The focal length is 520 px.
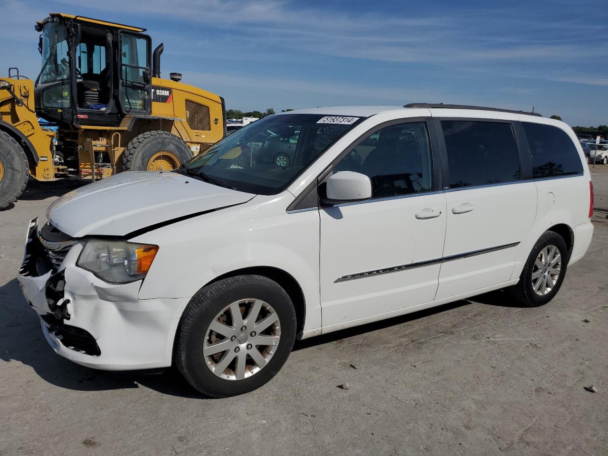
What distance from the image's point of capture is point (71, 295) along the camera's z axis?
284 centimetres

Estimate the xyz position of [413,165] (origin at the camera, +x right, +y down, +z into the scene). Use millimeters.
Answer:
(817, -468, 3865)

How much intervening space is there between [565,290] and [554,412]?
279 cm

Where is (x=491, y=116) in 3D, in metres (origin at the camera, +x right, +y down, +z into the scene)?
(1.65, -0.98, 4.53)

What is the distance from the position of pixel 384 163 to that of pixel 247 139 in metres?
1.23

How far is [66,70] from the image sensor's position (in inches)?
371

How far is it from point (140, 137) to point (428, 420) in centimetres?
856

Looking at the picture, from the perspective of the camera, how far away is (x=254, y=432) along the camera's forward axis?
286cm

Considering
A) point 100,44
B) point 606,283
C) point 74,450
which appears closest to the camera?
point 74,450

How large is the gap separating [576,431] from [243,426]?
6.43 feet

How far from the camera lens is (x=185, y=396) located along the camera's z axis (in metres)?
3.18

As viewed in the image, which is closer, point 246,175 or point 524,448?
point 524,448

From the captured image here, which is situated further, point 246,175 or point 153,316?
point 246,175

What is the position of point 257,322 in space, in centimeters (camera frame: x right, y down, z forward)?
(-28, 58, 317)

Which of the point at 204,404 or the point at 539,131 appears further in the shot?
the point at 539,131

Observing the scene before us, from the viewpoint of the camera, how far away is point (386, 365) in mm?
3701

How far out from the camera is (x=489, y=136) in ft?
14.6

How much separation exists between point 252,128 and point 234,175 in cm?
95

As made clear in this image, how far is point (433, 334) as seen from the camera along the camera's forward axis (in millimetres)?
4316

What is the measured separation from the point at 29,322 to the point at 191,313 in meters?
1.93

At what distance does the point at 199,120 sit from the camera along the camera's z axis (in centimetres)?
1188

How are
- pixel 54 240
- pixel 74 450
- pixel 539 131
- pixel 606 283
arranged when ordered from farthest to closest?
pixel 606 283, pixel 539 131, pixel 54 240, pixel 74 450

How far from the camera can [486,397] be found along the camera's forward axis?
11.0 ft
